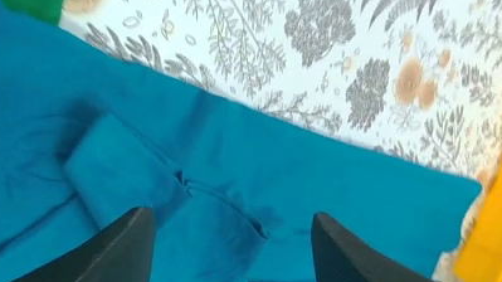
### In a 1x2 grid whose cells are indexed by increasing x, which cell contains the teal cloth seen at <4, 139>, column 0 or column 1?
Column 0

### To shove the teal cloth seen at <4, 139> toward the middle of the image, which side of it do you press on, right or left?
Left

